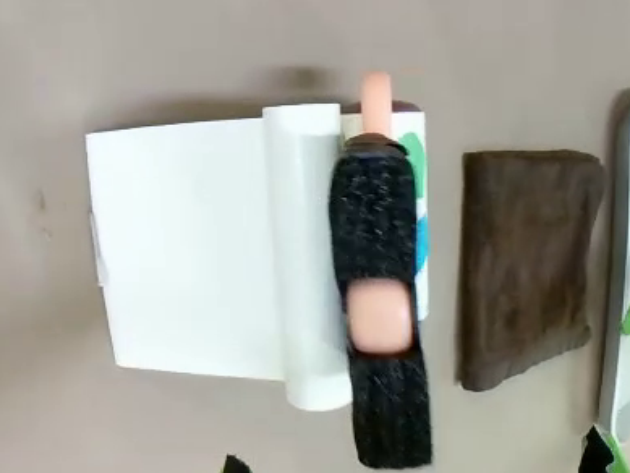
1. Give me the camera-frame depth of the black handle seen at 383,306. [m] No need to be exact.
0.13m
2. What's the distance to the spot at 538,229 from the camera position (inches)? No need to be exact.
16in
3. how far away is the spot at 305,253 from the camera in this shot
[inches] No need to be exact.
8in
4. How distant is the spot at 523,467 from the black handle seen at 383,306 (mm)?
413mm
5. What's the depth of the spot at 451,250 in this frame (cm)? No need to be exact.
37cm
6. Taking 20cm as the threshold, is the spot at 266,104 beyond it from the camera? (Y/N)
Y
